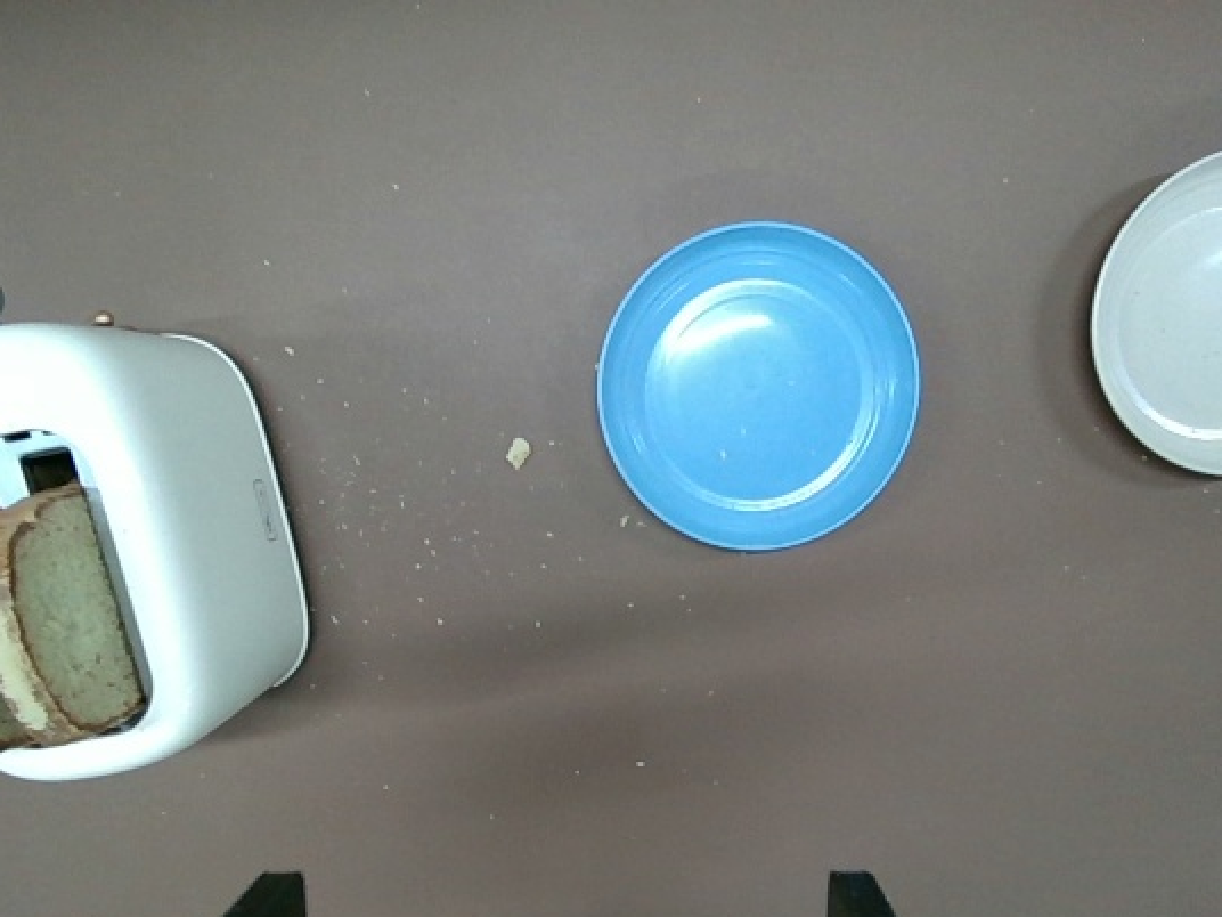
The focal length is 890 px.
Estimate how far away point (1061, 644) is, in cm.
59.5
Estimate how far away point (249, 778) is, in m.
0.604
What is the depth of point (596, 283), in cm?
55.3
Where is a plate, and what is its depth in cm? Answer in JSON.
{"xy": [758, 370], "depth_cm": 55.3}
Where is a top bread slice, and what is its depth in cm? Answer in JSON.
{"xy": [42, 605], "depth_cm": 36.9}
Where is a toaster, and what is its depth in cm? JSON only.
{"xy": [7, 411], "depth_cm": 40.4}
